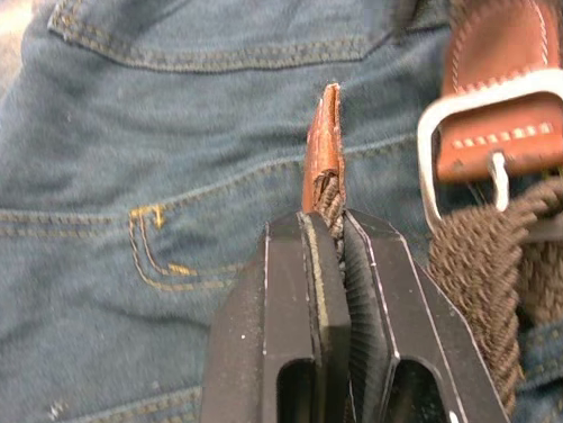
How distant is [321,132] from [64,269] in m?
0.14

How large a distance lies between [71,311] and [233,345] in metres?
0.14

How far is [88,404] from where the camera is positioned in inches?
6.31

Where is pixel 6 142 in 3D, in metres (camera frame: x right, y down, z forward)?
(-0.127, -0.032, 0.207)

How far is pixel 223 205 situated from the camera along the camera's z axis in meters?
0.18

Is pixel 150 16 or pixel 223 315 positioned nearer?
pixel 223 315

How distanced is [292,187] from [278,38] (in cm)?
8.5

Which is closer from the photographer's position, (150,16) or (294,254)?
(294,254)

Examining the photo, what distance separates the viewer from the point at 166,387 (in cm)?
15.6

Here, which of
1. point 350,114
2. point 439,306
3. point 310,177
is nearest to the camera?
point 439,306

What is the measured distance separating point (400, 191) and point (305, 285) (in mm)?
98

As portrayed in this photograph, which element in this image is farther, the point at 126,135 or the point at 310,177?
the point at 126,135

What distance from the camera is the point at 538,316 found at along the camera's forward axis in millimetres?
115

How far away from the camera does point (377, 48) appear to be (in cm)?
19.2

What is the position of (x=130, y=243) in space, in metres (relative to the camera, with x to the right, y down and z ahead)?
(-0.063, 0.013, 0.187)

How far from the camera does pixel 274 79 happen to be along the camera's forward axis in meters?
0.21

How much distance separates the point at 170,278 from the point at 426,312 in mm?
129

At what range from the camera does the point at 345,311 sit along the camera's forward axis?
0.208 ft

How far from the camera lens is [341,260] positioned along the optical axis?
0.08 m

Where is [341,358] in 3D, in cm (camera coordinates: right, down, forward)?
(0.8, 2.1, 6.2)

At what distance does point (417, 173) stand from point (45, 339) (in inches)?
6.17

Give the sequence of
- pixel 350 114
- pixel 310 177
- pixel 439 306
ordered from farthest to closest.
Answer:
pixel 350 114
pixel 310 177
pixel 439 306

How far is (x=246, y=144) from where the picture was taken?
0.19 metres
